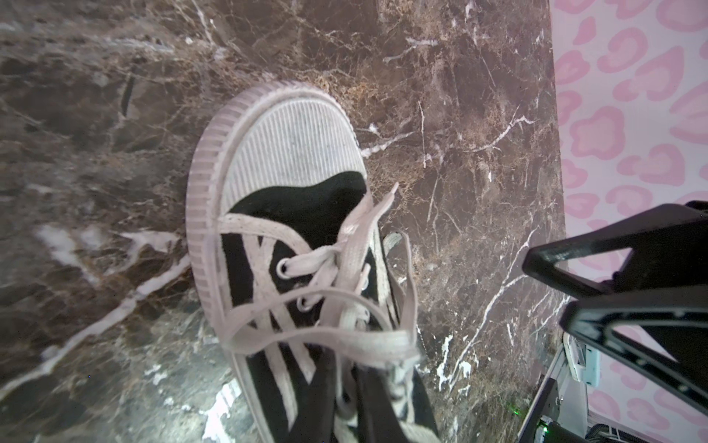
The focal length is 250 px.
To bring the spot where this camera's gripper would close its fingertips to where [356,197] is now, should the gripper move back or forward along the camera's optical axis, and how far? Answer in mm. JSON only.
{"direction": "forward", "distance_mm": 38}

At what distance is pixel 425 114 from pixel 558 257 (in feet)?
0.49

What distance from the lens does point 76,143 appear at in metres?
0.10

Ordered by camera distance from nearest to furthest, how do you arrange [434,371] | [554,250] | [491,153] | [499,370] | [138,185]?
1. [138,185]
2. [554,250]
3. [434,371]
4. [491,153]
5. [499,370]

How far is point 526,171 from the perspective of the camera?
373 mm

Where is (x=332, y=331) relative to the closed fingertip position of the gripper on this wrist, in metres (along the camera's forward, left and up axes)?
(-0.009, 0.003, 0.016)

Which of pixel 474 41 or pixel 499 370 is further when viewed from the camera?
pixel 499 370

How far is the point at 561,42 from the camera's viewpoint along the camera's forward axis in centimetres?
47.0

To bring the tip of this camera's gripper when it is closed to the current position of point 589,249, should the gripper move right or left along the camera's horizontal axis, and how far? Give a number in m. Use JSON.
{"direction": "right", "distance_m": 0.132}

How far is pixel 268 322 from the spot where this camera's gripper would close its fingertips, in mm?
33

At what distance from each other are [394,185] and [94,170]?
178mm

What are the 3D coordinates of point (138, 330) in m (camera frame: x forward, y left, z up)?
(0.111, 0.092, -0.046)

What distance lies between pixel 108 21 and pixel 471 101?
301mm

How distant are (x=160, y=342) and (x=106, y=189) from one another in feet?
0.22

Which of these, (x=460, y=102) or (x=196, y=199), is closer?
(x=196, y=199)

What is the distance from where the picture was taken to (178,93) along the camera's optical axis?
0.389 feet

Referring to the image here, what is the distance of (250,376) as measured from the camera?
4.04 inches

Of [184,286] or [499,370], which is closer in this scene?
[184,286]

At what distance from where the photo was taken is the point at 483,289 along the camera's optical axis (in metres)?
0.30

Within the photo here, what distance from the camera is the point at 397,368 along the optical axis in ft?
0.29

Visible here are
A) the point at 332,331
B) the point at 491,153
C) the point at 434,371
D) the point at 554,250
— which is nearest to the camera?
the point at 332,331

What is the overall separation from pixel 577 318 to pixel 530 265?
40mm

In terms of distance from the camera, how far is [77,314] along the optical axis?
0.10 meters

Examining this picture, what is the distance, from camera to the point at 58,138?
0.10 m

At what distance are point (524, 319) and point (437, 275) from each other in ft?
0.80

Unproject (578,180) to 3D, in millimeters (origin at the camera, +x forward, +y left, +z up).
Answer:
(512, -486, 80)

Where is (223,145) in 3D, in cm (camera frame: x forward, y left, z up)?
(9.9, 4.8, 2.8)
